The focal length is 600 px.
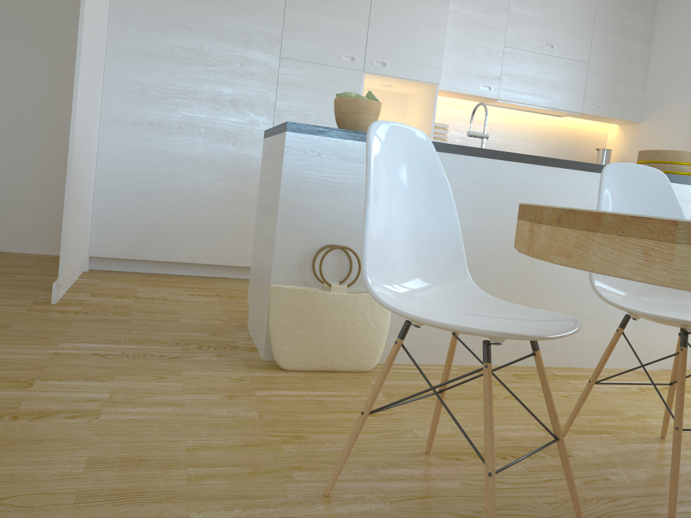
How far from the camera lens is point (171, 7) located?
12.3ft

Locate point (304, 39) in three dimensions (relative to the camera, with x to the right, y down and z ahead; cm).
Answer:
(-28, -151, 402)

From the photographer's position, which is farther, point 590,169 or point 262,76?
point 262,76

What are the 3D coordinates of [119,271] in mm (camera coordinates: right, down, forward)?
(-1500, 84, 3976)

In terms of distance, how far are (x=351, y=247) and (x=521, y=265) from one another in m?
0.80

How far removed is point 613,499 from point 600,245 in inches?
47.4

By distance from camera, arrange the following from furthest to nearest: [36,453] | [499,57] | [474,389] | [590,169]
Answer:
1. [499,57]
2. [590,169]
3. [474,389]
4. [36,453]

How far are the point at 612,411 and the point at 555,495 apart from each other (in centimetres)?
83

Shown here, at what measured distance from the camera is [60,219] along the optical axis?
170 inches

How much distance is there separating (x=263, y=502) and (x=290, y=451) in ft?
0.89

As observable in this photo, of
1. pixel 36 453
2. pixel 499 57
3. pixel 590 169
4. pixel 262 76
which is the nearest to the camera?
pixel 36 453

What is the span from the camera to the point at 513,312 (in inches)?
58.2

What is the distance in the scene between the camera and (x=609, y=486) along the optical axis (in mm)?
1647

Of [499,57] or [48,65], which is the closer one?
[48,65]

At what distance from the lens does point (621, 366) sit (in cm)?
291

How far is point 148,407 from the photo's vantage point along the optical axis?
183 centimetres

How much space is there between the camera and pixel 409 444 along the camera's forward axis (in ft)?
5.82

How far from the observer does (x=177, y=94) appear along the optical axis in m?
3.85

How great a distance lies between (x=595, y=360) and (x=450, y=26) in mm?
2830

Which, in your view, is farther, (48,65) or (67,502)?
(48,65)

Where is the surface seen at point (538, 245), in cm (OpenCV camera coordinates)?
(24, -2, 74)

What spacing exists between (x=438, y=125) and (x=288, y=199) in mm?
2697

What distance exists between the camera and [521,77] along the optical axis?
4.74m
